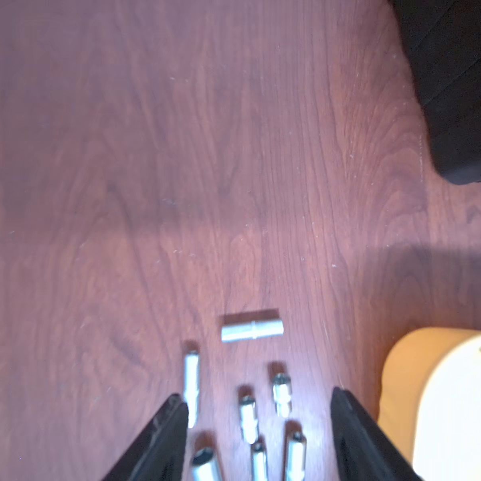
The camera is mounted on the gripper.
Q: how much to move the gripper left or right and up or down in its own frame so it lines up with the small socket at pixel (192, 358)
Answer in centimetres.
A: Left by 5.3 centimeters / down by 7.3 centimeters.
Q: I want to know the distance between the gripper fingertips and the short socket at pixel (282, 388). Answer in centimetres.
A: 11.6 centimeters.
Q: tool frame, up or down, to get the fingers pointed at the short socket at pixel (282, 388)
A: Down.
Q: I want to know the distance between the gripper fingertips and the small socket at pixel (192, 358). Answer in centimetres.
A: 12.1 centimeters.
